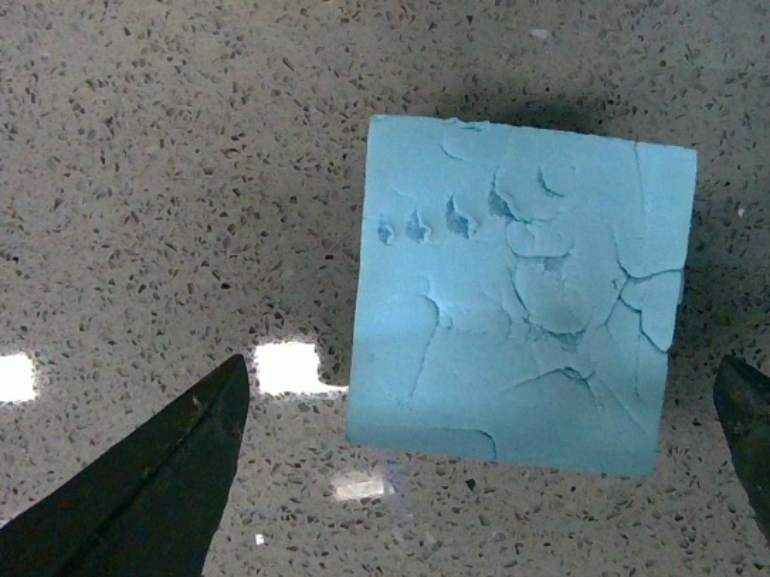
(1) Ignoring left-right and up-down, how far ahead of the fingers along the tool axis is the blue block at column 523, row 250? Tell me briefly.
Solution: 9mm along the approach axis.
(2) Sideways adjustment for the blue block at column 523, row 250? Answer in a sentence.
Solution: It comes to 9mm to the right.
(3) in gripper-cam coordinates, is the blue block at column 523, row 250 an up move or a down move? Tell me briefly.
Solution: Up in the wrist-cam view.
